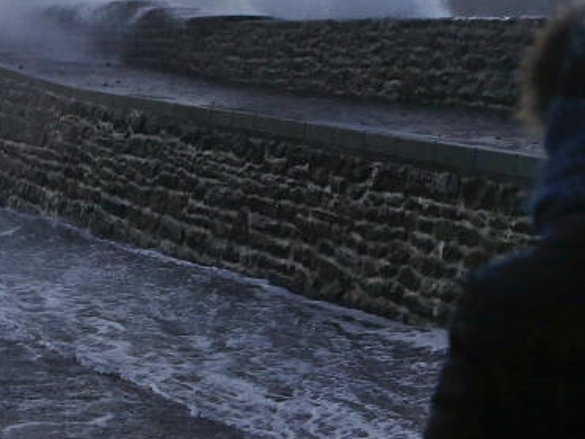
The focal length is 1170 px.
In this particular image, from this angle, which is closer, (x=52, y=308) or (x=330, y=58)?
(x=52, y=308)

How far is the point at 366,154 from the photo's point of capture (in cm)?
902

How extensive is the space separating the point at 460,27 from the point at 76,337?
19.0 feet

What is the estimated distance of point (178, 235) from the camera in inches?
446

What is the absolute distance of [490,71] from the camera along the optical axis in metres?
11.7

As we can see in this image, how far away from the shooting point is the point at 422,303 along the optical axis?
27.8 feet

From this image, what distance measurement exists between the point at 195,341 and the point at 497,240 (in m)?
2.18

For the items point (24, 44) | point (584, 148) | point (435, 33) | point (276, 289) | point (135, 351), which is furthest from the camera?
point (24, 44)

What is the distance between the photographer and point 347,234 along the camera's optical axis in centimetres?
921

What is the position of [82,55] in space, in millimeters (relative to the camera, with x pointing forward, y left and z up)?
(21403, 3906, 3047)

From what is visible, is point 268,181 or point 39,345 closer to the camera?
point 39,345

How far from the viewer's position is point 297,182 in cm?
979

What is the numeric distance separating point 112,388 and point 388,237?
2.78 meters

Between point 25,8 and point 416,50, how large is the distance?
1533 centimetres

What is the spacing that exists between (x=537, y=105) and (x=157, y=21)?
57.5 ft

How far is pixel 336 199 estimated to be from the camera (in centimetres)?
933

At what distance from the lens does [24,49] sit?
2327cm

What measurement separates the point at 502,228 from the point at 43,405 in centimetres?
320

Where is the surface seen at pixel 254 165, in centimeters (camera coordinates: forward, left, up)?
(1029, 33, 48)

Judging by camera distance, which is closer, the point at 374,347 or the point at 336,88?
the point at 374,347

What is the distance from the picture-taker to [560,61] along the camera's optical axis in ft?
4.99

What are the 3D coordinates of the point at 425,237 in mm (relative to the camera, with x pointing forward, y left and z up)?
(8452, -952, -125)

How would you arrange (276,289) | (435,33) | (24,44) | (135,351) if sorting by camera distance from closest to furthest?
(135,351), (276,289), (435,33), (24,44)
